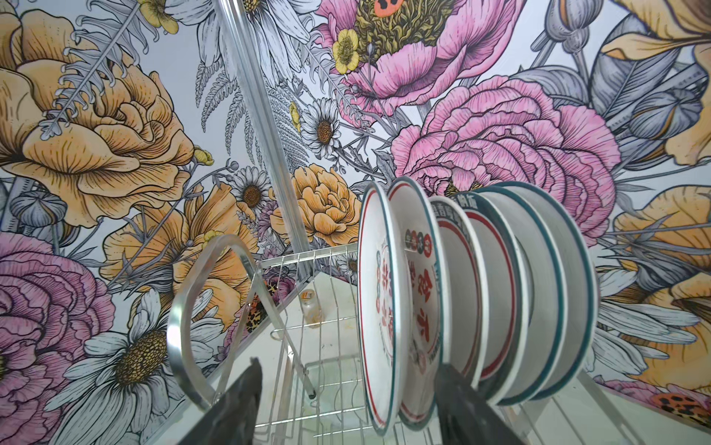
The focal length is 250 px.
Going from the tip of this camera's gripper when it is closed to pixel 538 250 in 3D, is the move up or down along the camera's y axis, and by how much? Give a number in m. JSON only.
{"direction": "up", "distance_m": 0.040}

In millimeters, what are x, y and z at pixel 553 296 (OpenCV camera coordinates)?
(126, 37, 153)

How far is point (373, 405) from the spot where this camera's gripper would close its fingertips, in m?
0.159

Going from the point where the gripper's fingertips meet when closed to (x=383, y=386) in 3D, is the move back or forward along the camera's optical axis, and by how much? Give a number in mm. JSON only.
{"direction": "forward", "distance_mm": 129}

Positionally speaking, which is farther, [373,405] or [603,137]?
[603,137]

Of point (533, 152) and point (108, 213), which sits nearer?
point (533, 152)

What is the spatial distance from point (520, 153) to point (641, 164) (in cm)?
12.4

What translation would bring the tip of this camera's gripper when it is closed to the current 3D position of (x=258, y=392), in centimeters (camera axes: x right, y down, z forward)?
(-3.3, 0.3, -0.6)

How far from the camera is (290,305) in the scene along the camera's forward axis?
725 mm

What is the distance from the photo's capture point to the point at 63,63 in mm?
351

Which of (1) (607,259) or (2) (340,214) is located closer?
(1) (607,259)

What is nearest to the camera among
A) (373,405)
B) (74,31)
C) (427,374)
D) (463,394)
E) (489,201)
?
(463,394)

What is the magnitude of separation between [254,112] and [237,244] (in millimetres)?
403

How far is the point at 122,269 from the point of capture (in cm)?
44.7

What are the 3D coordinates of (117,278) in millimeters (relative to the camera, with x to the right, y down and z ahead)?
(-414, 75, 445)

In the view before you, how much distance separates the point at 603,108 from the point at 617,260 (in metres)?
0.206

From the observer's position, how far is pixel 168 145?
468mm

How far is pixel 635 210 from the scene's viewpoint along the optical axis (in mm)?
323

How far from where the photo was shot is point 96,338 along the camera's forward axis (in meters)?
0.436

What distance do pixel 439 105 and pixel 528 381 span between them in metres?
0.363

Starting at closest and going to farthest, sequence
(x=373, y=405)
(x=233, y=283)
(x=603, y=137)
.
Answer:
(x=373, y=405)
(x=603, y=137)
(x=233, y=283)

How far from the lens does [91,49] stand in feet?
1.213

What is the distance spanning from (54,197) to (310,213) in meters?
0.468

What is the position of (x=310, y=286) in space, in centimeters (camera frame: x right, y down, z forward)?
(-11.8, 15.4, 76.2)

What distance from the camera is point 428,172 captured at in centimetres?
45.7

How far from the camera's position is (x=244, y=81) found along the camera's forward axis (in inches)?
21.67

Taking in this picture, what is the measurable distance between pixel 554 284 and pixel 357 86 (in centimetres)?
42.2
